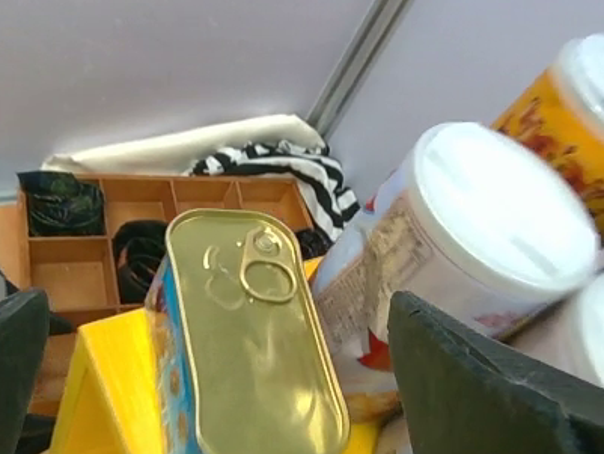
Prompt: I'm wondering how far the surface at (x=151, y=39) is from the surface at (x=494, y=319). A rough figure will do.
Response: 542 millimeters

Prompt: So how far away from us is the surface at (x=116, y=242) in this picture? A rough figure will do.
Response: 601 millimeters

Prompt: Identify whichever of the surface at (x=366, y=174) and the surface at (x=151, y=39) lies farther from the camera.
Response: the surface at (x=366, y=174)

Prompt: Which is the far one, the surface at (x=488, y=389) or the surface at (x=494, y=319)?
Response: the surface at (x=494, y=319)

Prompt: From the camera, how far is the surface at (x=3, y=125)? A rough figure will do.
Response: 624 millimeters

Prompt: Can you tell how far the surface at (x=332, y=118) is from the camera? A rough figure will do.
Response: 849 millimeters

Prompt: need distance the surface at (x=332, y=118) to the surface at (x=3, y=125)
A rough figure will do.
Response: 440 millimeters

